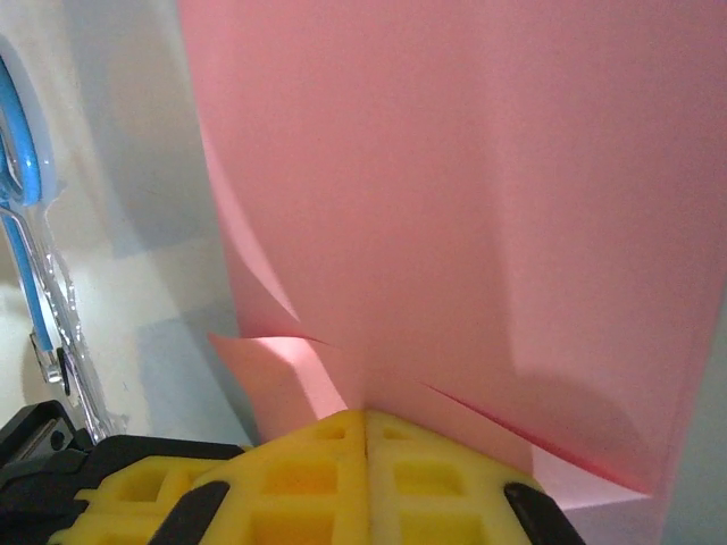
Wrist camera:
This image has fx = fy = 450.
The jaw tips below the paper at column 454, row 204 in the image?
Yes.
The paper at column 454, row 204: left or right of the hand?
Confirmed: right.
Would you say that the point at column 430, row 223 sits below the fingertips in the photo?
No.
